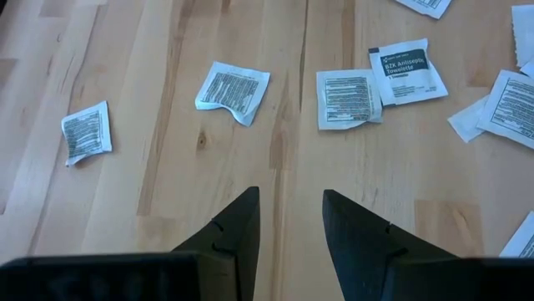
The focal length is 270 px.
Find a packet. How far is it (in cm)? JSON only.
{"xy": [409, 79], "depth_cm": 21.9}
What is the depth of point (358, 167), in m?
0.21
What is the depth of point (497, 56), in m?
0.22
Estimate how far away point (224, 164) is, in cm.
22.6
